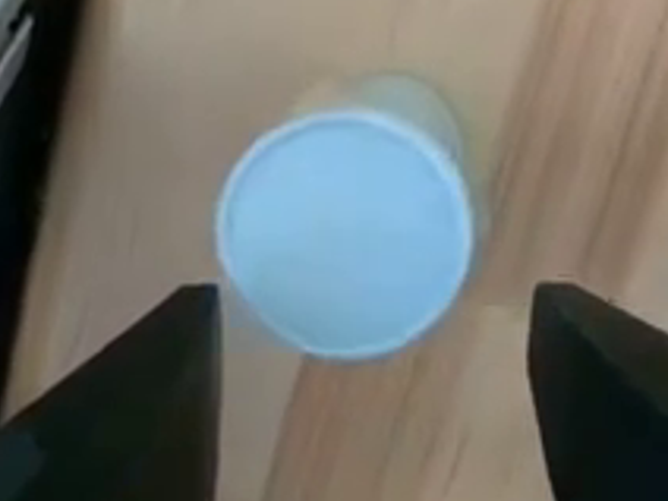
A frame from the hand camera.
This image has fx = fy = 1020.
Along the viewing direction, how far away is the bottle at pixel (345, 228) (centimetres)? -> The camera depth at the bottle at pixel (345, 228) is 10.5 cm.
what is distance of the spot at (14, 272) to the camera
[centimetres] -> The spot at (14, 272) is at a depth of 18.4 cm.
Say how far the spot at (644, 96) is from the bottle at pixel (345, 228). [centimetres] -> The 3D distance between the spot at (644, 96) and the bottle at pixel (345, 228) comes to 7.3 cm.
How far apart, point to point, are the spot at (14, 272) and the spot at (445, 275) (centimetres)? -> The Euclidean distance from the spot at (14, 272) to the spot at (445, 275) measures 10.5 cm.
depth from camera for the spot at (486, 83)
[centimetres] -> The camera is separated from the spot at (486, 83) by 16.0 cm.
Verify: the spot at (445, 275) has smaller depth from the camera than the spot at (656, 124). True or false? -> True
